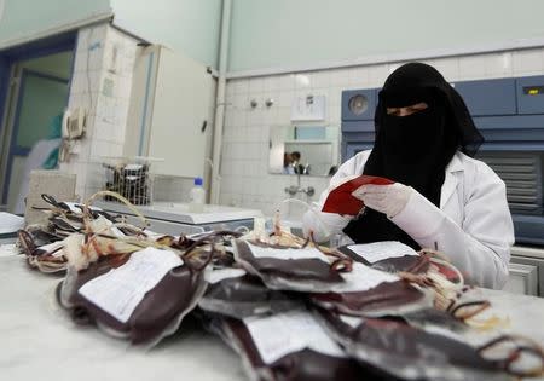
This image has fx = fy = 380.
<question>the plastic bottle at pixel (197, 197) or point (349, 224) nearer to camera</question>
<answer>Point (349, 224).</answer>
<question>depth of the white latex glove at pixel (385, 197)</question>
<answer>90 centimetres.</answer>
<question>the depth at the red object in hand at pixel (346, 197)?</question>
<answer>89 centimetres.</answer>
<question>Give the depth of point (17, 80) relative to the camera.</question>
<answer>245 centimetres.</answer>
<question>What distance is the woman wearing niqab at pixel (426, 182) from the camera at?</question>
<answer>108 centimetres.</answer>
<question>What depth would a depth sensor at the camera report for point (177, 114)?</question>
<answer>203 centimetres.</answer>
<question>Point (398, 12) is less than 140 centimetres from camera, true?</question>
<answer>No.</answer>
